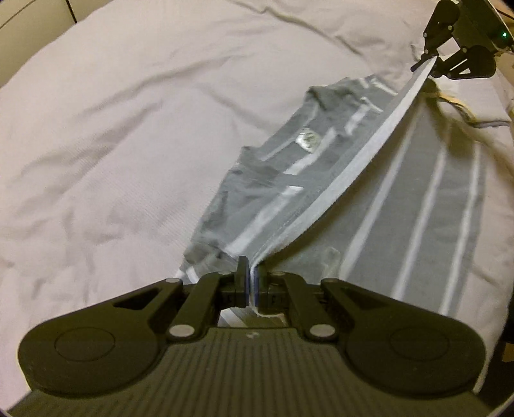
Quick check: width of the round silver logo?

approximately 30 millimeters

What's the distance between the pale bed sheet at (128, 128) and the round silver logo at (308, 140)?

approximately 251 millimeters

